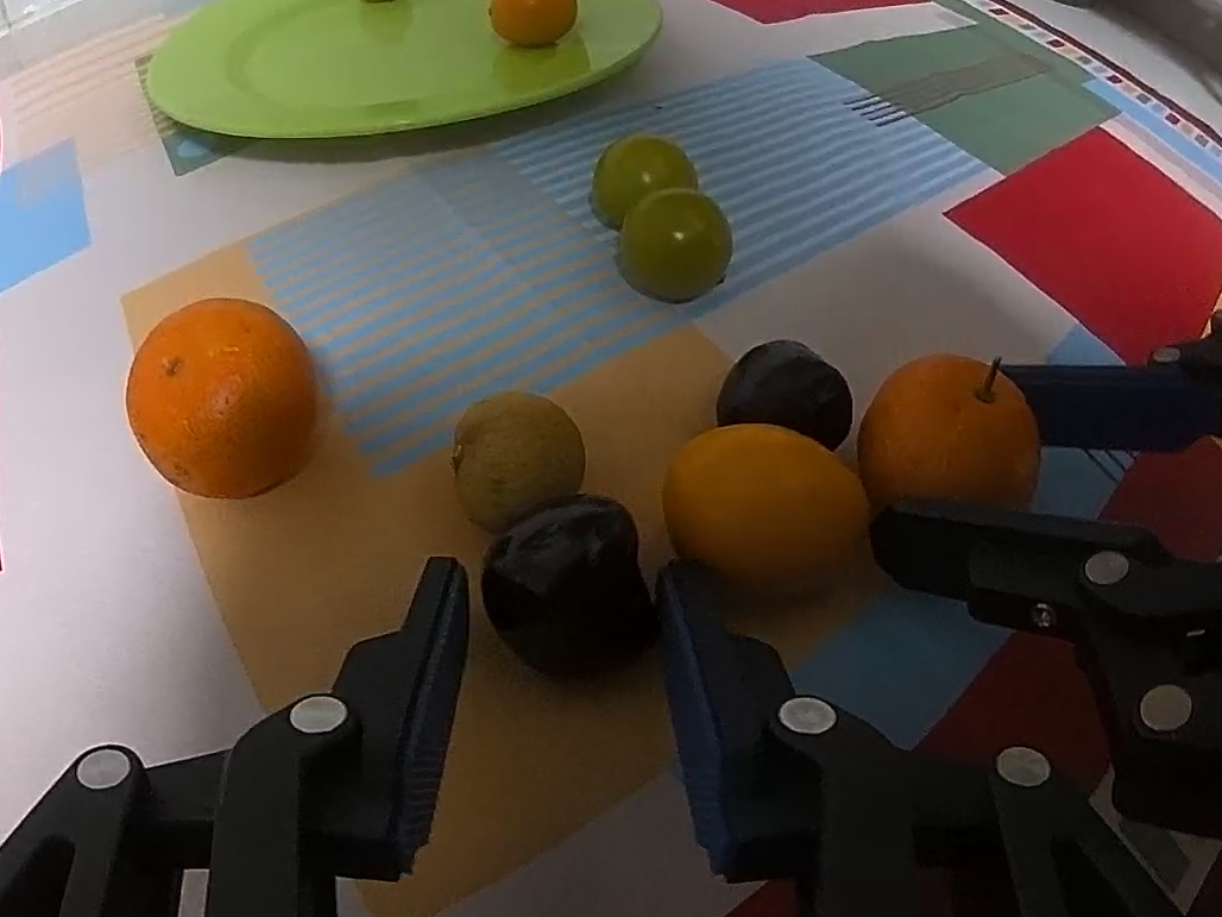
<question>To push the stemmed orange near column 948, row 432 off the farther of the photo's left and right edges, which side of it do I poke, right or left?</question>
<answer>right</answer>
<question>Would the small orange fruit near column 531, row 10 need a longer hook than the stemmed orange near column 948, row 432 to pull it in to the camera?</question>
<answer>yes</answer>
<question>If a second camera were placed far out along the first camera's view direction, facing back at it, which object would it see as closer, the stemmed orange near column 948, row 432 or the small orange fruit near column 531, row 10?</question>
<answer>the small orange fruit</answer>
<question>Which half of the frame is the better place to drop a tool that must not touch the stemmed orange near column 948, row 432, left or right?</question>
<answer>left</answer>
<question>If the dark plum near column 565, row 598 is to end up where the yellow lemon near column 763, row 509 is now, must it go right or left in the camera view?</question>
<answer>right</answer>
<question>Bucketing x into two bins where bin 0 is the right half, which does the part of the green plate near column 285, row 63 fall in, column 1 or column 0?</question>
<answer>column 1</answer>
